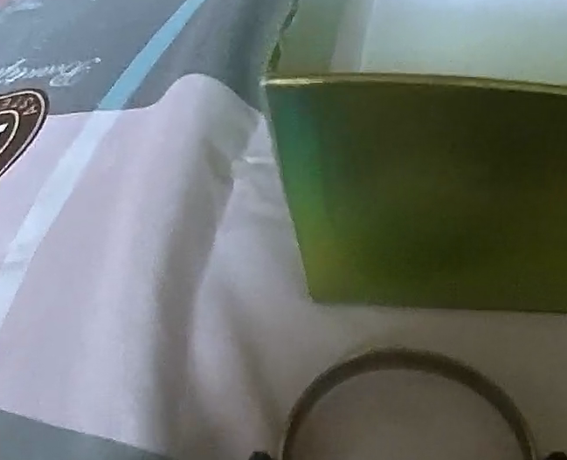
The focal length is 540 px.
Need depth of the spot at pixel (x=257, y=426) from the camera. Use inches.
4.9 in

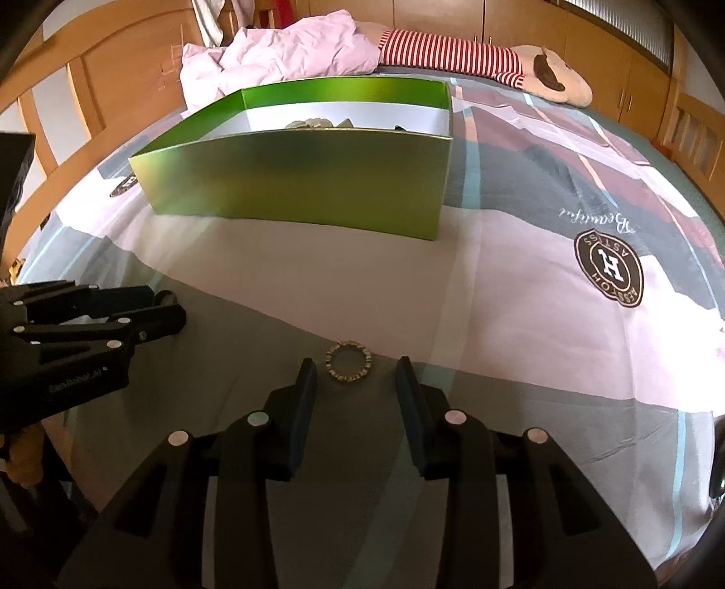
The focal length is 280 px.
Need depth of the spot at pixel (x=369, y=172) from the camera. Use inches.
5.7 in

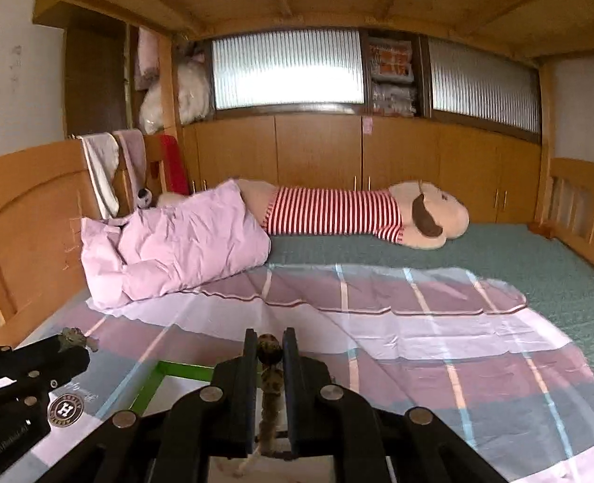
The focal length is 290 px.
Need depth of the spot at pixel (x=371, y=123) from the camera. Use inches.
46.4 in

